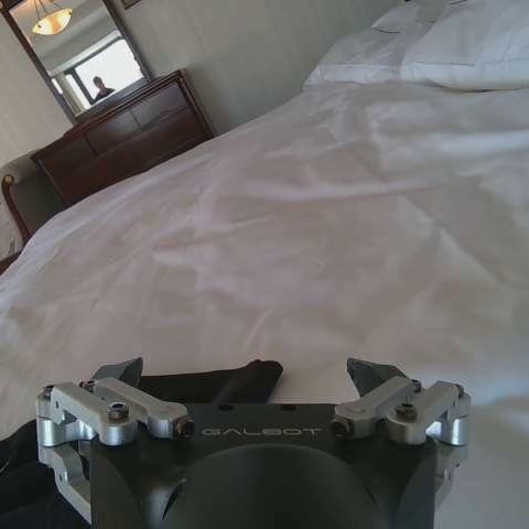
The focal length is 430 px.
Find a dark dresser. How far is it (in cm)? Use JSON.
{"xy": [158, 121], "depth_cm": 283.4}
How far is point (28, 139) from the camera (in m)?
3.335
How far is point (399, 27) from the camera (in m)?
1.142
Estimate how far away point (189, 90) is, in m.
2.767
